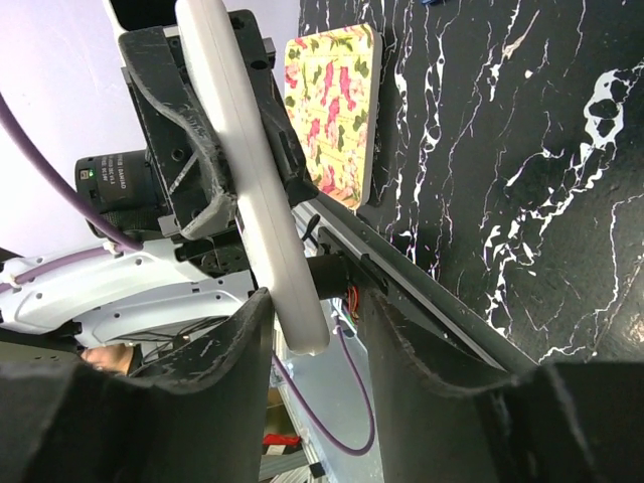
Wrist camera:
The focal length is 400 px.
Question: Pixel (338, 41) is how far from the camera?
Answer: 51.2 cm.

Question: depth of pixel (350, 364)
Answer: 60.2 cm.

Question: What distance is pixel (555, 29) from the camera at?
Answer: 25.2 cm.

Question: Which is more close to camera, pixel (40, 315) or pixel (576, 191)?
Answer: Pixel (576, 191).

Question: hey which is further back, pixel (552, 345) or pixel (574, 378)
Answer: Pixel (552, 345).

